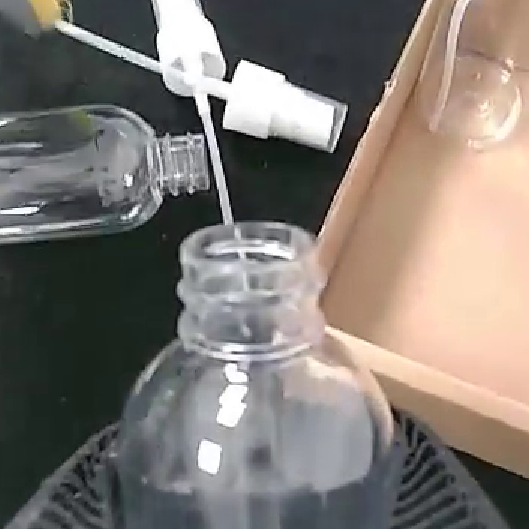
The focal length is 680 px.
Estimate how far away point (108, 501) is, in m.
0.104
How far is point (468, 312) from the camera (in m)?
0.230
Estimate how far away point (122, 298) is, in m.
0.234
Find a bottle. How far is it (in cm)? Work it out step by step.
Pixel: (81, 170)
Edge pixels: (17, 114), (30, 239)
Apparent size = sqrt((30 - 17)**2 + (239 - 114)**2) = 126 px
True size ~ 4.0 cm
Distance = focal length * true size / apparent size = 680 * 4.0 / 126 = 21.6 cm
